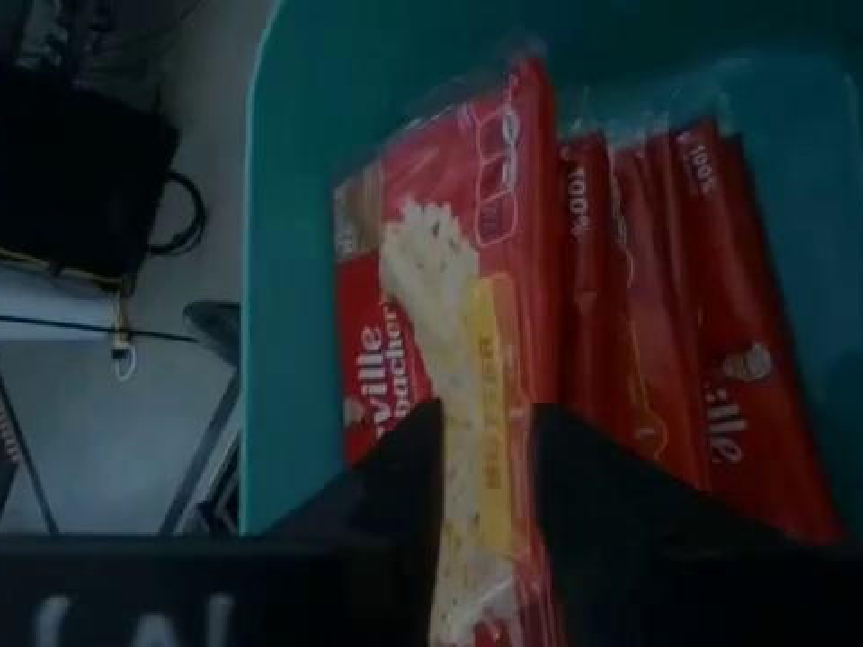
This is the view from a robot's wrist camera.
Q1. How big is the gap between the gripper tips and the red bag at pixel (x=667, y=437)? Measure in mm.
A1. I'd put it at 57 mm.

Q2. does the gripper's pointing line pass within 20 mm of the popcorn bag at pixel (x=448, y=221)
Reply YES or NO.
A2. NO.

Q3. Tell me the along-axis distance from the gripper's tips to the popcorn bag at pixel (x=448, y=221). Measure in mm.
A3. That'd be 51 mm.

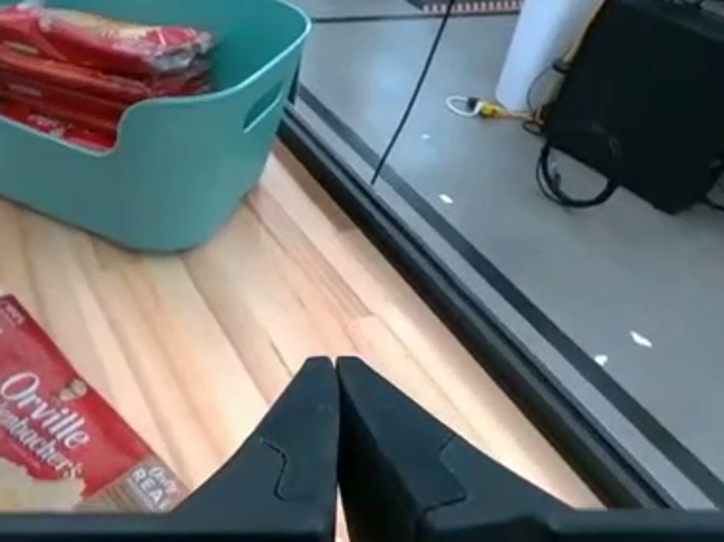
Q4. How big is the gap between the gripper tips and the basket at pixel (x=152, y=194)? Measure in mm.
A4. I'd put it at 273 mm.

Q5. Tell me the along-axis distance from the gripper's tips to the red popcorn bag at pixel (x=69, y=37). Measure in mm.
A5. That'd be 333 mm.

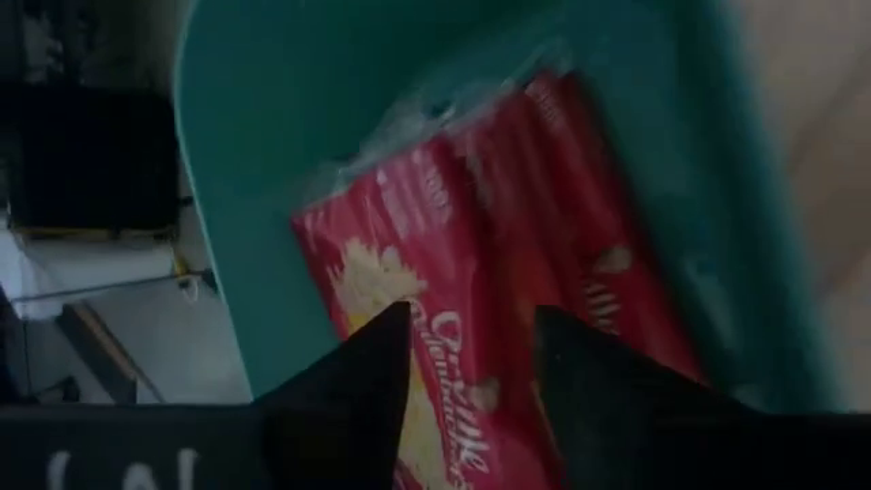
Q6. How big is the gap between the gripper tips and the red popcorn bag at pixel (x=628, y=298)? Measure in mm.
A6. I'd put it at 83 mm.

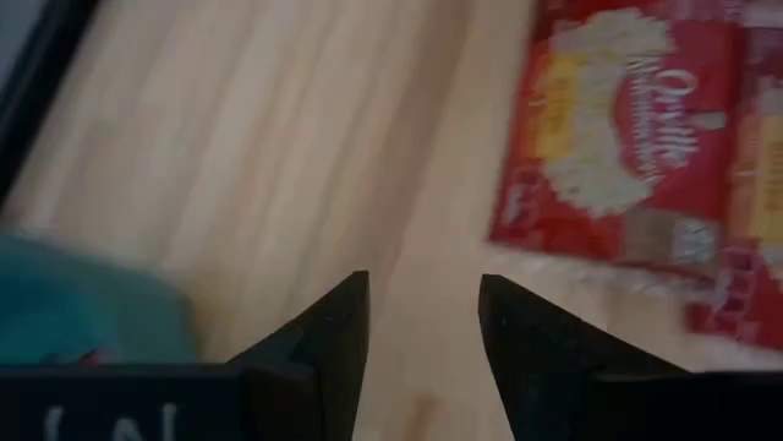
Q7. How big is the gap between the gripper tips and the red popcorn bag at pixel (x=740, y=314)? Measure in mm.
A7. I'd put it at 167 mm.

